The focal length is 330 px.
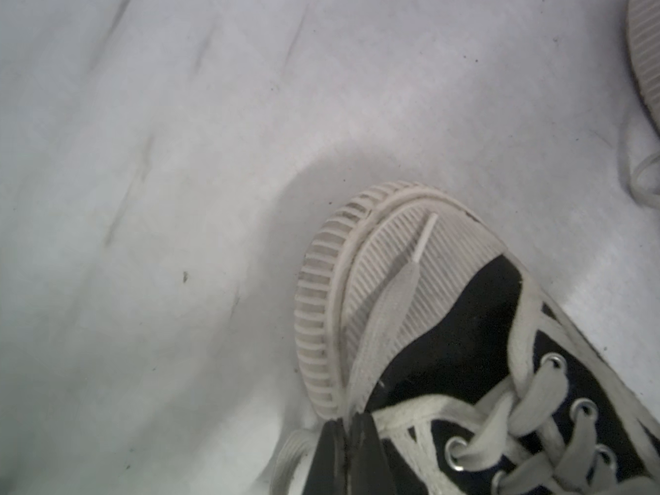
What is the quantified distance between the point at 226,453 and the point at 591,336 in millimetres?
172

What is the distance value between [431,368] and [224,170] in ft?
0.331

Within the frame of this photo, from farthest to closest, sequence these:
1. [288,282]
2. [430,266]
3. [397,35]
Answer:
[397,35] → [288,282] → [430,266]

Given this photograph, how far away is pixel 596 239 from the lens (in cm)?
16.9

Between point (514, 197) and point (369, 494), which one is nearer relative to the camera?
point (369, 494)

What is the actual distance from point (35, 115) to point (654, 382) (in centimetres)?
29.4

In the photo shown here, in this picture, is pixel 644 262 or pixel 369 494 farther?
pixel 644 262

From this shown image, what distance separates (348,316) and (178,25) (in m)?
0.127

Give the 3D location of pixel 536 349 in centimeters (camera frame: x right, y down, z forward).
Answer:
(6.5, 3.0, 10.5)

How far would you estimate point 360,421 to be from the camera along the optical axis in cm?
8.2

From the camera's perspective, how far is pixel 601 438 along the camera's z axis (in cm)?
10.1

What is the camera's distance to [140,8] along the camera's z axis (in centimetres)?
13.1

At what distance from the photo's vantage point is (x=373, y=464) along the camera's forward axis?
69 mm

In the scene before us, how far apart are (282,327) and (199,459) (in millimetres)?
51

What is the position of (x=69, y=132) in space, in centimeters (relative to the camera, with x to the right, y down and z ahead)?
(-9.5, -3.9, 12.1)

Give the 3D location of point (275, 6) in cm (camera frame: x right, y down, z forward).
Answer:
(-2.4, -9.8, 14.4)

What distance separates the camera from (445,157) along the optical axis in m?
0.154

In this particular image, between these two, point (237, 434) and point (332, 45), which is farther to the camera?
point (332, 45)

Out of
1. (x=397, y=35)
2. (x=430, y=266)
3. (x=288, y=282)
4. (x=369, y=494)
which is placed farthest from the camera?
(x=397, y=35)

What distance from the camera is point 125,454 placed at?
114mm

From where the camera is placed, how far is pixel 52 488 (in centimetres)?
10.8

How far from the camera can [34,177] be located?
4.59 inches

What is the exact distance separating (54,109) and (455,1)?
7.16 inches
